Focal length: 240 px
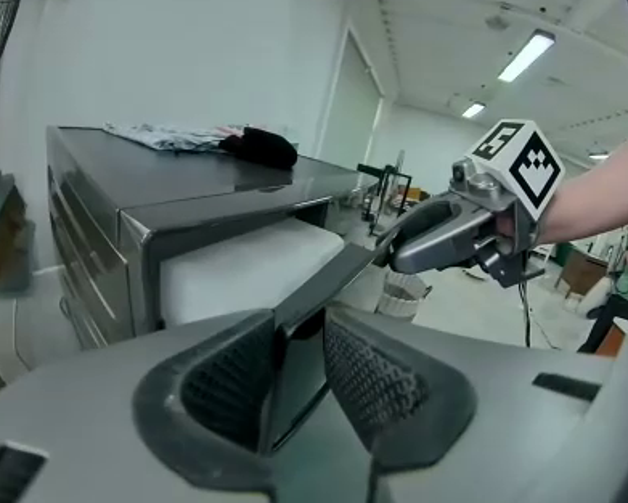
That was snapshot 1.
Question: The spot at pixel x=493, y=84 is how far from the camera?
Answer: Looks like 330.7cm.

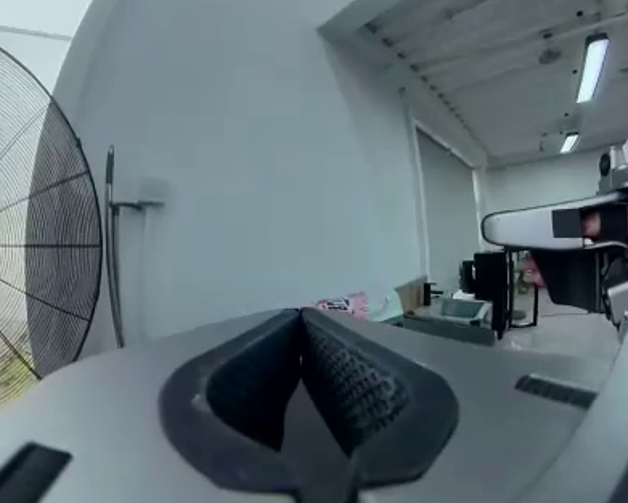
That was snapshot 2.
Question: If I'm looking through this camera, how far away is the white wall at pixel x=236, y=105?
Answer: I'd estimate 92.1cm.

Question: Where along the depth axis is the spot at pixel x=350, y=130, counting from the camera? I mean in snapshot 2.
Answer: Depth: 153.4cm.

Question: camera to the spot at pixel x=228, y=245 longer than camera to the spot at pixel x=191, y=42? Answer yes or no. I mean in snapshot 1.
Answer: no

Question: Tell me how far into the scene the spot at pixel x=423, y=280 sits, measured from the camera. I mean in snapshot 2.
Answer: Somewhere near 223.7cm.

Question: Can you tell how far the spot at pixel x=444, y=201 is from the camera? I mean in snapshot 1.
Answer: Its depth is about 26.6cm.

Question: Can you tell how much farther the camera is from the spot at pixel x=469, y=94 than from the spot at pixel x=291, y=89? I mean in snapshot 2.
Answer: My estimate is 152.0cm.

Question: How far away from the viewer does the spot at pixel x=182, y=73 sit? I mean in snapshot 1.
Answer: The depth is 71.5cm.

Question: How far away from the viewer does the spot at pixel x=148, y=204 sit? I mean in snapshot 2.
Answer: Around 72.4cm.

